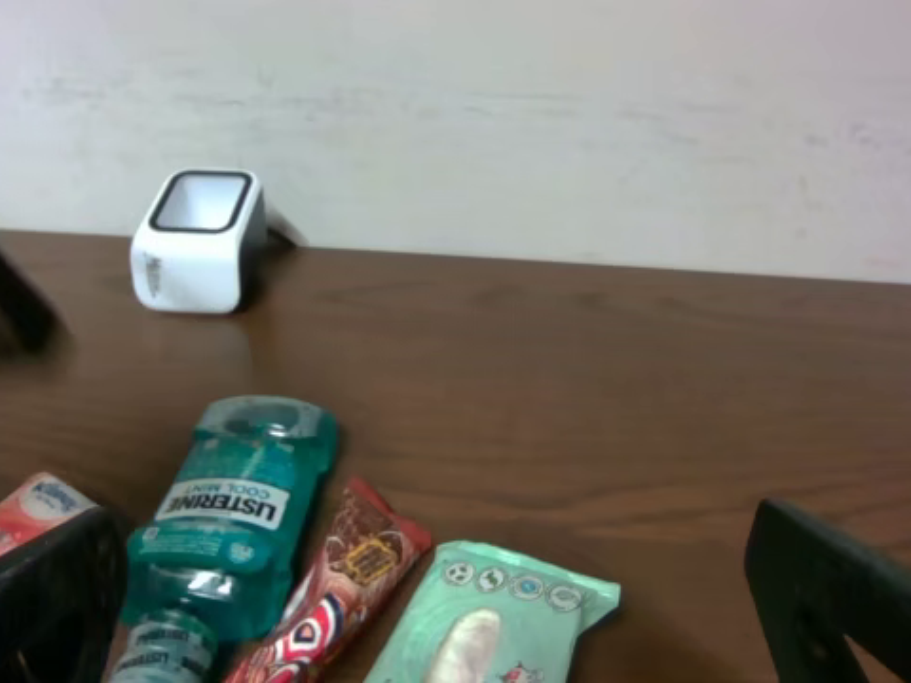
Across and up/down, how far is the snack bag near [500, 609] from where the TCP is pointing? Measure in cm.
right 2.8 centimeters / down 12.1 centimeters
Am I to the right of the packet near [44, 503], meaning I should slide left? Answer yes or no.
yes
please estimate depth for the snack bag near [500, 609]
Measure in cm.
roughly 23.5 centimeters
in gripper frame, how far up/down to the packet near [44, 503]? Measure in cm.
down 11.4 centimeters
